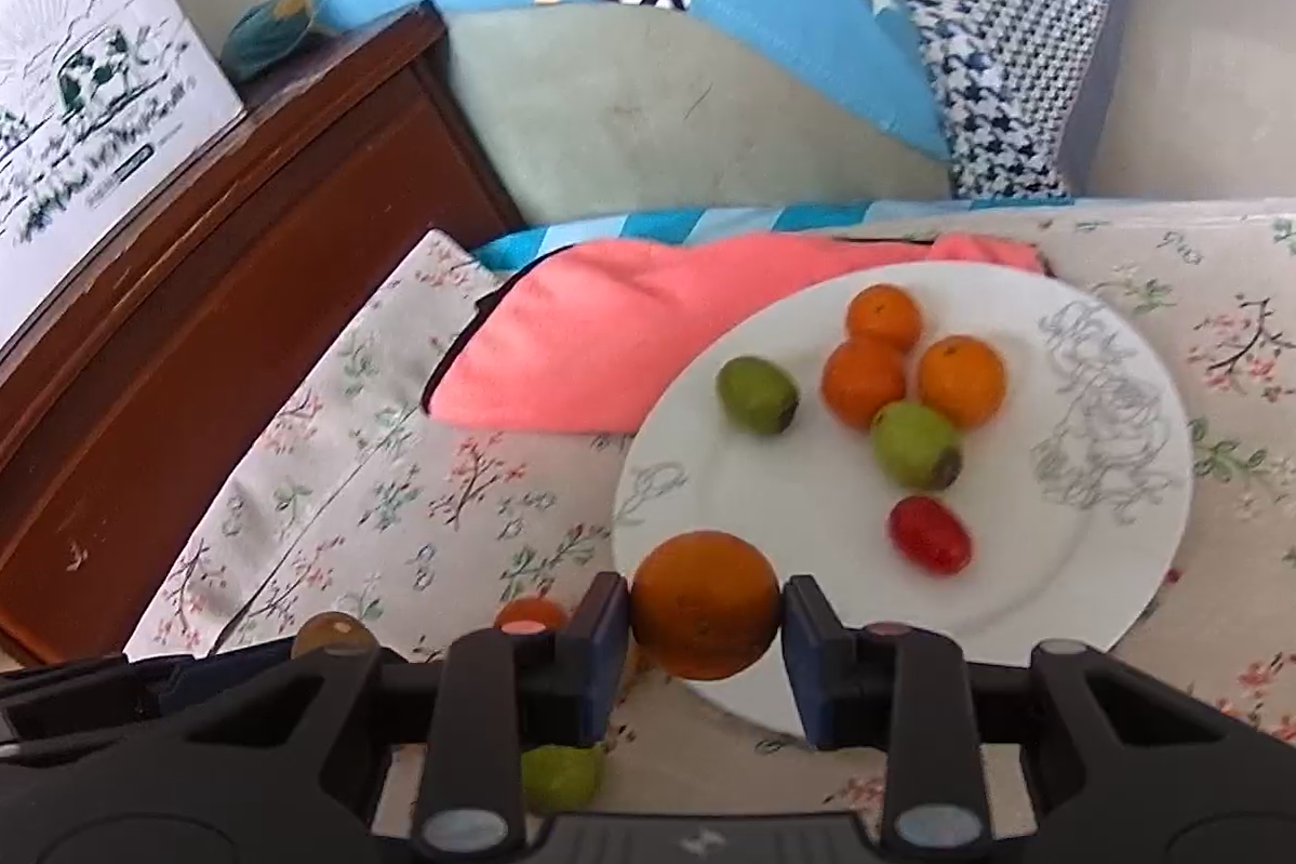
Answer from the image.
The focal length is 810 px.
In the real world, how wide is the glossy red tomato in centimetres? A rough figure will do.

2 centimeters.

